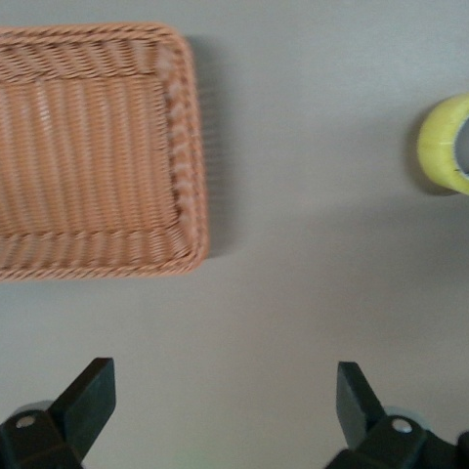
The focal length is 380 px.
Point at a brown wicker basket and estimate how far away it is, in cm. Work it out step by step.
Pixel: (190, 185)
Edge pixels: (63, 25), (72, 278)
Span in pixels = √((72 - 63)² + (278 - 25)²) = 253 px
Real span ≈ 25.0 cm
Distance from the camera = focal length × real span / span in pixels = 380 × 25.0 / 253 = 37.5 cm
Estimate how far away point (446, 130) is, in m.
0.384
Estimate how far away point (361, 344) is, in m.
0.509
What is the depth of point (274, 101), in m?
0.416
